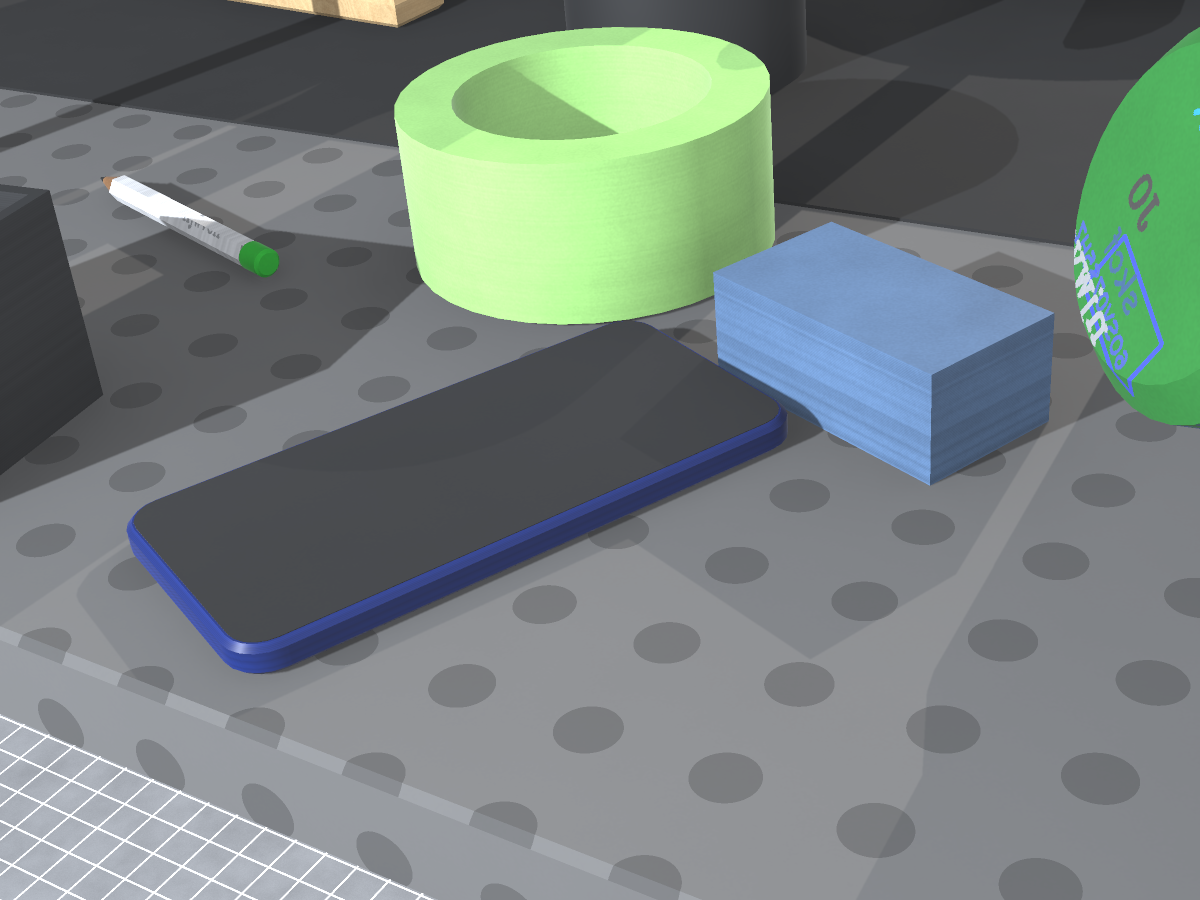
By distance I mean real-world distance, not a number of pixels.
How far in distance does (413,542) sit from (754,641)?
8.1 cm

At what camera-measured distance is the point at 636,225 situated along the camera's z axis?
19.21 inches

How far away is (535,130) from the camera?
56.5 centimetres

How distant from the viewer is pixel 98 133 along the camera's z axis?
666 mm

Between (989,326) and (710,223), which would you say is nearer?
(989,326)

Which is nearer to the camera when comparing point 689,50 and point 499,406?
point 499,406

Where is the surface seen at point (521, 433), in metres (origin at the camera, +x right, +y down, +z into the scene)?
(-0.019, -0.004, 0.440)

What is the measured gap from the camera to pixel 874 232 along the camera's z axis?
53.9 cm

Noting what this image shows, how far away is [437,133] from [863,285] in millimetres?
134

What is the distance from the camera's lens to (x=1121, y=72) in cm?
63.0

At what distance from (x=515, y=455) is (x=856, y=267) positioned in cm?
10.0

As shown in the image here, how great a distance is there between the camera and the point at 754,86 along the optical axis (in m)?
0.513

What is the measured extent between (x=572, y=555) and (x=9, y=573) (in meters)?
0.133

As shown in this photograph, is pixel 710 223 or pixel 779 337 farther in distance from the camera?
pixel 710 223

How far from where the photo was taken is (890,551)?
1.309 ft

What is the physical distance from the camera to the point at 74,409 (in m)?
0.482

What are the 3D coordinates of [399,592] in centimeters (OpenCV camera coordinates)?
(-4.3, 3.1, 38.9)

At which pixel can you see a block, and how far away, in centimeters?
[886,349], 41.6 centimeters
